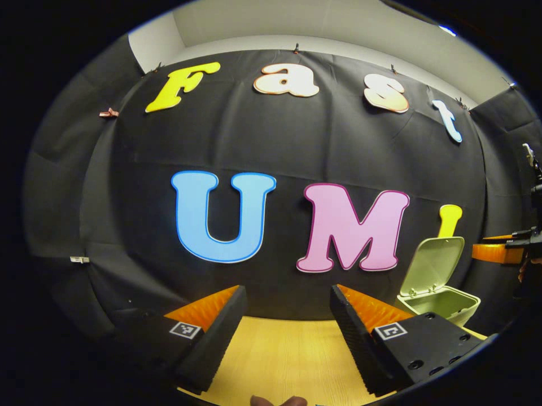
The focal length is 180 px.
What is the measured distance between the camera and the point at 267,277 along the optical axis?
531 millimetres

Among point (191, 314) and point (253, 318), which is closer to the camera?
point (191, 314)

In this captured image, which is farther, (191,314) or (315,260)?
(315,260)

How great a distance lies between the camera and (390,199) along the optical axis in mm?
487

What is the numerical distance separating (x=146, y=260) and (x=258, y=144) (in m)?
0.61

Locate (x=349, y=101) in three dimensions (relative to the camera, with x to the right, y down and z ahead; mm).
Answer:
(273, -423, 511)

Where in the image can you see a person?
(295, 402)

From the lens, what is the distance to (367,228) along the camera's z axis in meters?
0.50

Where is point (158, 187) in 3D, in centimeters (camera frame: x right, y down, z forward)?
(-36.0, -5.7, 49.9)

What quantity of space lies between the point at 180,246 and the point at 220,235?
0.15 meters

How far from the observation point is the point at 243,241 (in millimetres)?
507

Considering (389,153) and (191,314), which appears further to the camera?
(389,153)

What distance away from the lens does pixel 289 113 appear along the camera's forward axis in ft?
1.70

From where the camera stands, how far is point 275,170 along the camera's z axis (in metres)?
0.50

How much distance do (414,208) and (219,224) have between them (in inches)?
25.76

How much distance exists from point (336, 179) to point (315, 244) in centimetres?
22.8

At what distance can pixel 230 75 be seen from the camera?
559 mm

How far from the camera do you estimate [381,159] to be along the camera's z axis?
1.615 ft
